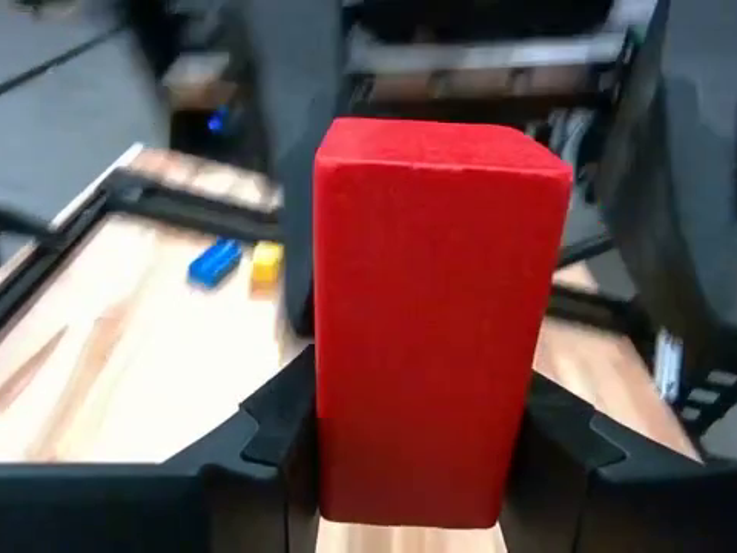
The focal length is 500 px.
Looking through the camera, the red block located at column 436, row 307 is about 0.07 m away.
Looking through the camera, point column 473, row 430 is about 0.07 m away.
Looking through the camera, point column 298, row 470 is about 0.06 m away.
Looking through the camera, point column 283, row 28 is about 0.11 m away.
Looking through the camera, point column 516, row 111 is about 0.14 m away.
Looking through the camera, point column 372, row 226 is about 0.06 m away.
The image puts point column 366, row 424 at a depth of 0.07 m.
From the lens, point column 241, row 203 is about 0.68 m away.
